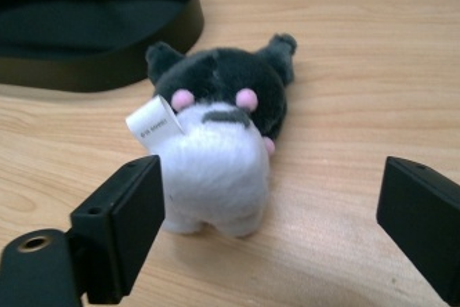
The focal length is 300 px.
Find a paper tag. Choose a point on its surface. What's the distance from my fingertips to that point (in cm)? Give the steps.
Where the fingertips would meet: pixel (269, 180), depth ≈ 11.2 cm
Paper tag: pixel (155, 122), depth ≈ 11.1 cm
Forward = object depth - fingertip depth = 11.1 - 11.2 = -0.1 cm
Right of the fingertips ≈ -4.2 cm
Down from the fingertips ≈ -2.1 cm
Total distance = sqrt(forward^2 + right^2 + down^2) = sqrt((-0.1)^2 + (-4.2)^2 + (-2.1)^2) = 4.7 cm
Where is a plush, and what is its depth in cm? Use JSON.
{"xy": [220, 145], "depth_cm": 11.1}
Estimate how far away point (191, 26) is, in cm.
24.0
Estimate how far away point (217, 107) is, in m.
0.13
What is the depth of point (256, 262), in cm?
13.4
